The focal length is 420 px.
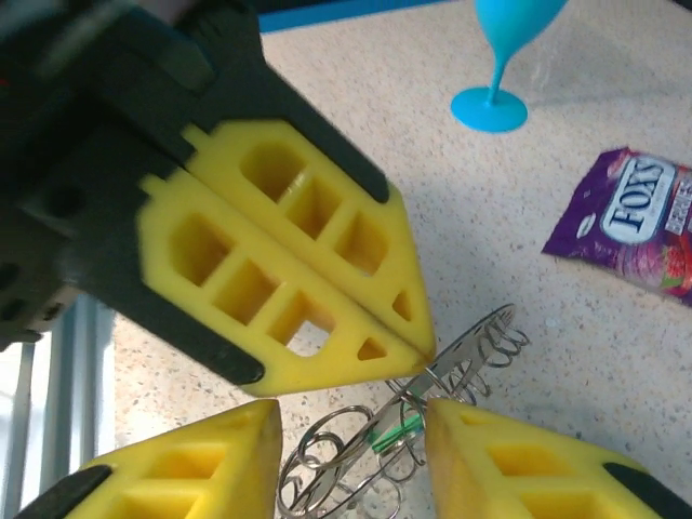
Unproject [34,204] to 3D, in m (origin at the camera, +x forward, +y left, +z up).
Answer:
(0.069, 0.052, 0.010)

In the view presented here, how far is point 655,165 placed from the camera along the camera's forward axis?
325 millimetres

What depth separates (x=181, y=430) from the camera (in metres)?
0.075

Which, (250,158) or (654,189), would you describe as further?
(654,189)

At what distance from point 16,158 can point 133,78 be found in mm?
23

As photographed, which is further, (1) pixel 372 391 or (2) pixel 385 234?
(1) pixel 372 391

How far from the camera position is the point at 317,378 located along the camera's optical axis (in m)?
0.079

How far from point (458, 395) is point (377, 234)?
191 mm

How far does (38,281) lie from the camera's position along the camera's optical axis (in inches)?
3.46

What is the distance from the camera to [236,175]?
0.077 meters

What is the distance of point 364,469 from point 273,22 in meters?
0.547

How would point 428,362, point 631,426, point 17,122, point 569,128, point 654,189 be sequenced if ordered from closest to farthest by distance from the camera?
point 17,122 < point 428,362 < point 631,426 < point 654,189 < point 569,128

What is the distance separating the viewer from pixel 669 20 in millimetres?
523

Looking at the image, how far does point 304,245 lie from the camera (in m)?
0.080

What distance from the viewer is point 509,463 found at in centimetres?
7.2

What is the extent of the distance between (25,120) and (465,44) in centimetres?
52.6

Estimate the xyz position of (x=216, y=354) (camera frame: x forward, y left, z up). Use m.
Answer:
(0.073, 0.023, -0.016)
